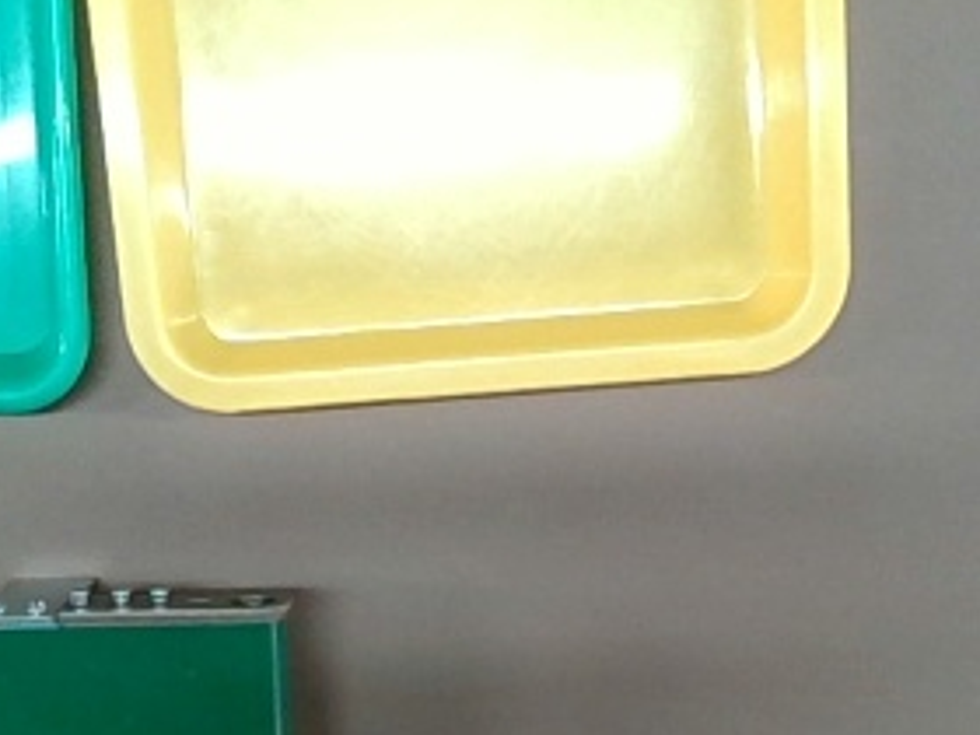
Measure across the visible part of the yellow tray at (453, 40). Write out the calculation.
Actual span ≈ 26.3 cm
Edge pixels: (96, 48), (842, 32)
Span in pixels = √((842 - 96)² + (48 - 32)²) = 746 px
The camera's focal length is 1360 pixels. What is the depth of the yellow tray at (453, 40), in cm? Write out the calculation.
Depth = focal length × actual span / span in pixels = 1360 × 26.3 / 746 = 47.9 cm
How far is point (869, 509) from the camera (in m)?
0.532
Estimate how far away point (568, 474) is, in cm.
53.3
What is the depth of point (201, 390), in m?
0.503
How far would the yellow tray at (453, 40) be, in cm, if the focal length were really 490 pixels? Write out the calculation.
Depth = focal length × actual span / span in pixels = 490 × 26.3 / 746 = 17.3 cm
